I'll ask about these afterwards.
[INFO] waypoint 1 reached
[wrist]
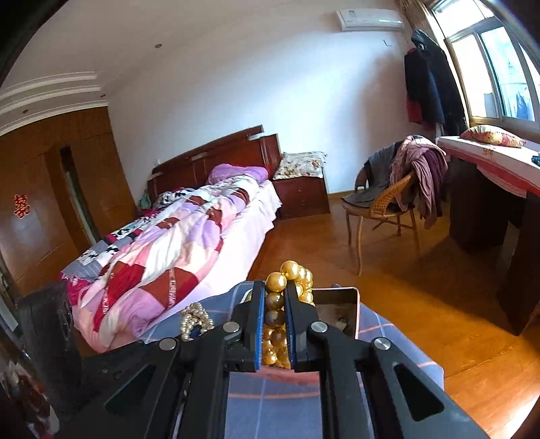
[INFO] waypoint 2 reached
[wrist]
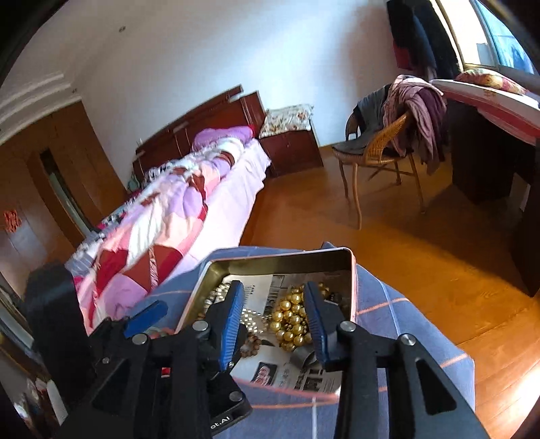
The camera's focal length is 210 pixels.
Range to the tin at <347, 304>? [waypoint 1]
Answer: 0.32 m
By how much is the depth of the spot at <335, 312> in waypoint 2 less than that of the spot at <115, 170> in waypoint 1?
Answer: 2.54 m
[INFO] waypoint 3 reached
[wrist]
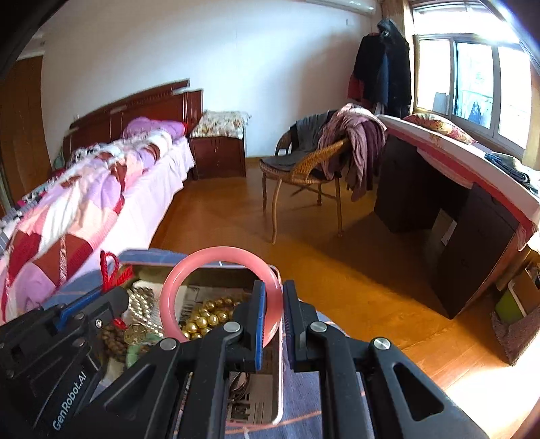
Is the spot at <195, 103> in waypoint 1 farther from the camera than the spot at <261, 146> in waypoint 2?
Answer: Yep
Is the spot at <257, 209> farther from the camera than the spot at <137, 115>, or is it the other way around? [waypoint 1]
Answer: The spot at <137, 115>
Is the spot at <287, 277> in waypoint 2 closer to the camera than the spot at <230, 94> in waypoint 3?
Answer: Yep
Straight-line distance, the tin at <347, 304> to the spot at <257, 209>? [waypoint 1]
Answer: 1.31 m
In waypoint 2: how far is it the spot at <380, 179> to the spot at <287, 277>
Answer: 1.46 m
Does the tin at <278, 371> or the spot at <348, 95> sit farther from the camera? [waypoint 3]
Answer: The spot at <348, 95>
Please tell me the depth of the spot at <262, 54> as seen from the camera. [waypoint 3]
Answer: 1.50 m
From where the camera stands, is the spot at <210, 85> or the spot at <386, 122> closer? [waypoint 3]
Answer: The spot at <386, 122>
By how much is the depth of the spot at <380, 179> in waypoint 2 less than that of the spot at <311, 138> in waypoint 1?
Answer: 0.70 m
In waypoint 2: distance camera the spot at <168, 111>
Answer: 2.01 m
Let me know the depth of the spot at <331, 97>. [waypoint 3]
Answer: 1.84 m
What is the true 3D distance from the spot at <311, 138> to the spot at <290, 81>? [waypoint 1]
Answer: 0.71 m
